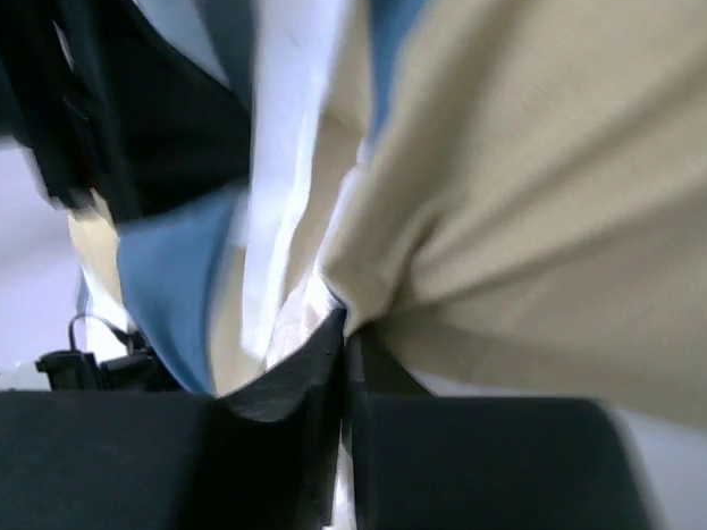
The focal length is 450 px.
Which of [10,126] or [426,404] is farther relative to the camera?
[10,126]

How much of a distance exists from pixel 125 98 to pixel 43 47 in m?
0.027

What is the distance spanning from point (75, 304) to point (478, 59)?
2.767 feet

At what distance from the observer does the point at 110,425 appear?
1.30 inches

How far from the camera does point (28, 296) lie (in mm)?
718

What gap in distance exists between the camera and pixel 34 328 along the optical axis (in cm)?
74.6

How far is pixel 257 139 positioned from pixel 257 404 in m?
0.141

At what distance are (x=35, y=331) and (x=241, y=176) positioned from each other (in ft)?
2.456

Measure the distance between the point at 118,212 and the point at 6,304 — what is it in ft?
2.307

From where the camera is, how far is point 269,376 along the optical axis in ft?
0.293

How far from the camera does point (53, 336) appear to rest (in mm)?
774

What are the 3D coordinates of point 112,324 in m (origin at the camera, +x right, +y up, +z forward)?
(-0.358, -0.088, 0.671)

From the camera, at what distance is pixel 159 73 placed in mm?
158

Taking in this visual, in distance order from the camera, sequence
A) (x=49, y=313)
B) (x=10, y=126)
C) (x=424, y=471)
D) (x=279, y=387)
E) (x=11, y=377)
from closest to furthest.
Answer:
(x=424, y=471), (x=279, y=387), (x=10, y=126), (x=11, y=377), (x=49, y=313)

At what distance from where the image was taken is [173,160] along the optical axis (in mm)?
176

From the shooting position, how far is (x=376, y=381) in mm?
85

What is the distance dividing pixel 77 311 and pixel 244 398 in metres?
0.845

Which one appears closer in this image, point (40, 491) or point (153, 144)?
point (40, 491)

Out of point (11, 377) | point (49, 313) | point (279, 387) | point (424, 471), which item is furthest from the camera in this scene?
point (49, 313)

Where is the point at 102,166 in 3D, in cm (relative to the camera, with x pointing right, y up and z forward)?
(-9.0, 3.6, 16.2)

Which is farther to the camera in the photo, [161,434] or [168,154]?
[168,154]

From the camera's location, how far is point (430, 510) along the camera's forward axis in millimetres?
29

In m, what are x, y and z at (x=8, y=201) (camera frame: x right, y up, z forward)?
(-0.493, 0.091, 0.644)
